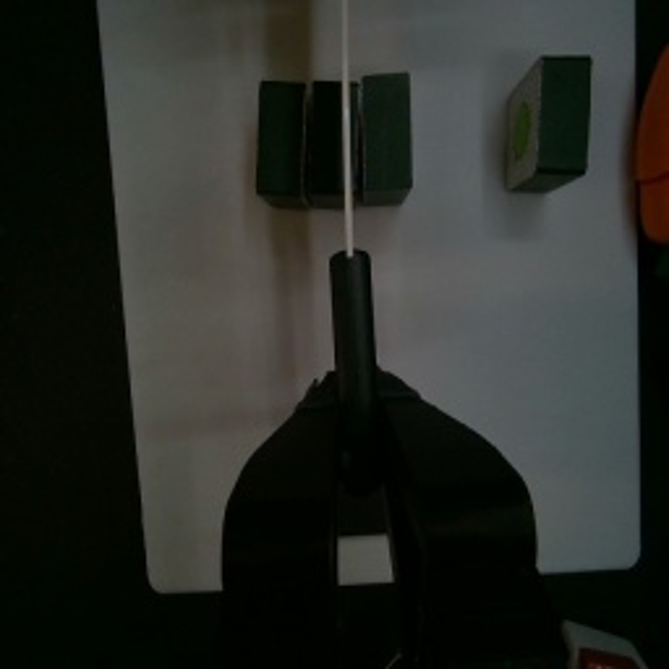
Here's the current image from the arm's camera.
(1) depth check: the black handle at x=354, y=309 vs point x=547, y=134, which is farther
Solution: Point x=547, y=134.
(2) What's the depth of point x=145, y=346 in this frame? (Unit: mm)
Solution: 217 mm.
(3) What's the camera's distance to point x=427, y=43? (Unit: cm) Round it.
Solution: 20 cm.
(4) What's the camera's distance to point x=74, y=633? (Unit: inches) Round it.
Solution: 9 in.
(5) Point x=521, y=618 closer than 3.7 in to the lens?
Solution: Yes.
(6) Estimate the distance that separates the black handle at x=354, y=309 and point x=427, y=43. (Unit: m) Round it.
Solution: 0.15 m.
